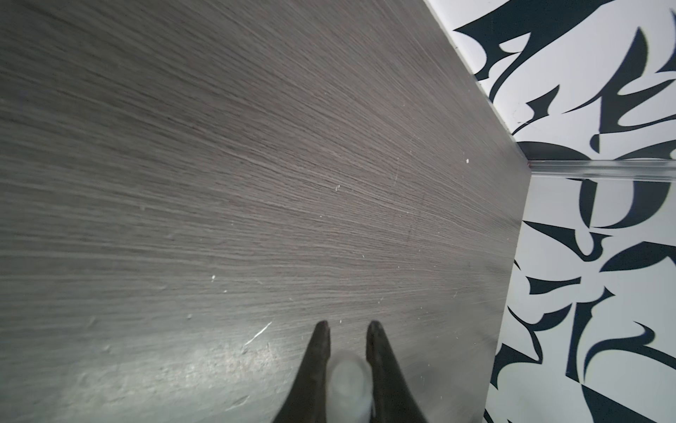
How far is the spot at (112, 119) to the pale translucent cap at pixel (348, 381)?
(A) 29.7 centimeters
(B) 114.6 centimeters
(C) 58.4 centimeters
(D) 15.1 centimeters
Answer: D
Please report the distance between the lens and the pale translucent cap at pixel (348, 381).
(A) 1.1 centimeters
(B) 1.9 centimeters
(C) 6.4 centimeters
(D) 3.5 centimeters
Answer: C
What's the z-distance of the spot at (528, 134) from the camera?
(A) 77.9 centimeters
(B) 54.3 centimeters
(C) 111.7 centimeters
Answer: B
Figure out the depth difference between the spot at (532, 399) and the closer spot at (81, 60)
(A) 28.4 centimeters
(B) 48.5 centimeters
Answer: B
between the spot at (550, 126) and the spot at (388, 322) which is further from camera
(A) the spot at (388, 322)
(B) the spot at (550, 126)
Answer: B
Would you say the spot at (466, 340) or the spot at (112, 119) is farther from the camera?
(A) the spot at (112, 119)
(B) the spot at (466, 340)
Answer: B
